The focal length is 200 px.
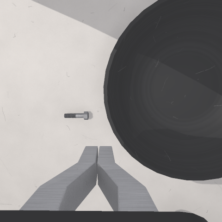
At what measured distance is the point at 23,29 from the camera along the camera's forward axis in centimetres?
20.6

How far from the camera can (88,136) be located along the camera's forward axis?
0.23 m

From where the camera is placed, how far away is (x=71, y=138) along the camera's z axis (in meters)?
0.23

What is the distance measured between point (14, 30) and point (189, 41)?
0.567 ft

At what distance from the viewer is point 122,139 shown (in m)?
0.18

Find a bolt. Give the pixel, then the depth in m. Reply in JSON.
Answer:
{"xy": [77, 115], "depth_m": 0.214}

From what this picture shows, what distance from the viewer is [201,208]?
232 mm

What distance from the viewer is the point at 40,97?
8.65 inches

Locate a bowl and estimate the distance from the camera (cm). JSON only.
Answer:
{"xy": [187, 88], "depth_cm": 20.2}

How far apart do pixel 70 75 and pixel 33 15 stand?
6.9cm

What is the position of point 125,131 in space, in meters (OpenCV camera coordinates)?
(0.014, 0.019, 0.185)

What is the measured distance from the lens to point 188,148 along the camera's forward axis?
200 mm

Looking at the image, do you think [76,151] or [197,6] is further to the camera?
[76,151]

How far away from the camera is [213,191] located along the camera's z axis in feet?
0.74

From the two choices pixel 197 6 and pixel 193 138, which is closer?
pixel 197 6

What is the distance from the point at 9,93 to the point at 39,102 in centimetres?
3.4

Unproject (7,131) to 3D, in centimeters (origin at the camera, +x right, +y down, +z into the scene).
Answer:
(-11.8, 2.4, 23.1)

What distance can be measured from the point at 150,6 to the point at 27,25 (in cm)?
12.6
